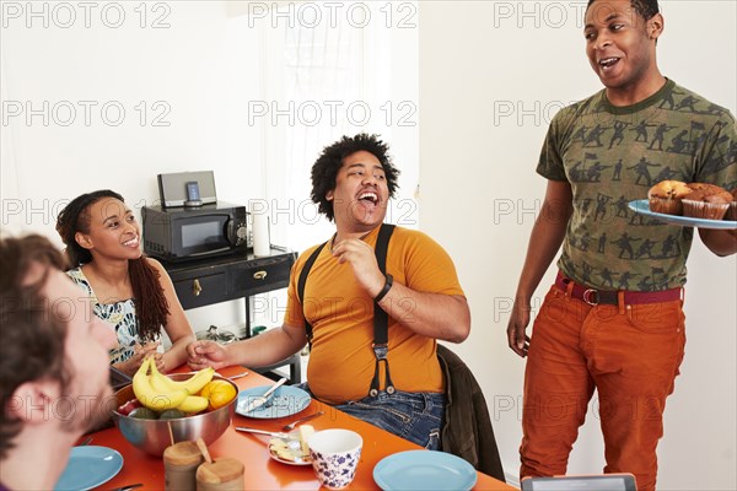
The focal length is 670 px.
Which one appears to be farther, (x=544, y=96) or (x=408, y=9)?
(x=408, y=9)

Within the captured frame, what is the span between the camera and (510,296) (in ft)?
9.20

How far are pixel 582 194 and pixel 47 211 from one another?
2664 millimetres

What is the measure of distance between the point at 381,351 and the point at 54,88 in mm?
2428

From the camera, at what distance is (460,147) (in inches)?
115

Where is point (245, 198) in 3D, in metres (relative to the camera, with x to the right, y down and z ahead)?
(-0.78, -0.30, 4.24)

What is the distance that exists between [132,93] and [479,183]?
6.62ft

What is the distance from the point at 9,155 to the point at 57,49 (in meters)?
0.58

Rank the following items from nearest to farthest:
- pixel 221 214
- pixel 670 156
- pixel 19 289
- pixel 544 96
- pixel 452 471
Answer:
pixel 19 289
pixel 452 471
pixel 670 156
pixel 544 96
pixel 221 214

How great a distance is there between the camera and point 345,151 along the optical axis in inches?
88.6

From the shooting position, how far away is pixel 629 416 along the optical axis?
1.91 m

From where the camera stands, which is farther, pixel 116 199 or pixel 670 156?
pixel 116 199

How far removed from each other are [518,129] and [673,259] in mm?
979

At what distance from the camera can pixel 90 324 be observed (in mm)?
946

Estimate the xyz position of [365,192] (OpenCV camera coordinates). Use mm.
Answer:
(-10, -171, 2160)

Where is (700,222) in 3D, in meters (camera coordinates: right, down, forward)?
(0.74, -0.05, 1.51)

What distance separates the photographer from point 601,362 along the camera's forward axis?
1.92 m

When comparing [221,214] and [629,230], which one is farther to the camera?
[221,214]

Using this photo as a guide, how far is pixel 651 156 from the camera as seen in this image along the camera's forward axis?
1.82m

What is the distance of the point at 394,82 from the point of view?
4070mm

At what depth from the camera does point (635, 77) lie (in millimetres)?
1835

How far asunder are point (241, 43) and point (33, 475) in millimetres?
3603

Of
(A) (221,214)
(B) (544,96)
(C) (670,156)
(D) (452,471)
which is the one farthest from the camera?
(A) (221,214)
